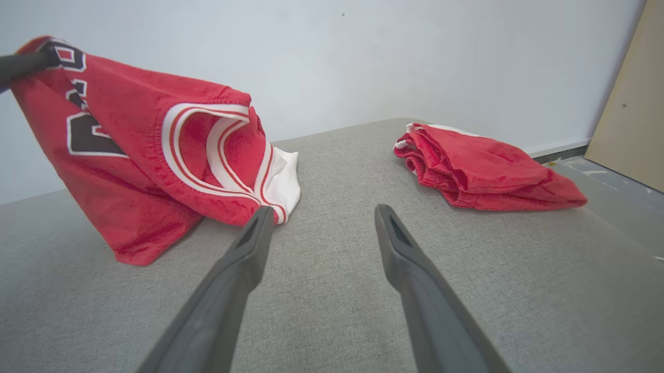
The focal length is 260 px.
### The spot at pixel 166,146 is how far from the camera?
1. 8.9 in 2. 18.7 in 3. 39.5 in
1

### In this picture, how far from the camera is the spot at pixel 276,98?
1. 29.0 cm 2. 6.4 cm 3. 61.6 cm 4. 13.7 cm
3

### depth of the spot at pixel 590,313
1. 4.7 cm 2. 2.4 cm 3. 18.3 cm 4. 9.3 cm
3

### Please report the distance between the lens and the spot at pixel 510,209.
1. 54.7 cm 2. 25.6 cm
2

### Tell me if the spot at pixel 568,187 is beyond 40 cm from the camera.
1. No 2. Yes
1

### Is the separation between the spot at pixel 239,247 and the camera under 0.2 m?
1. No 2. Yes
2

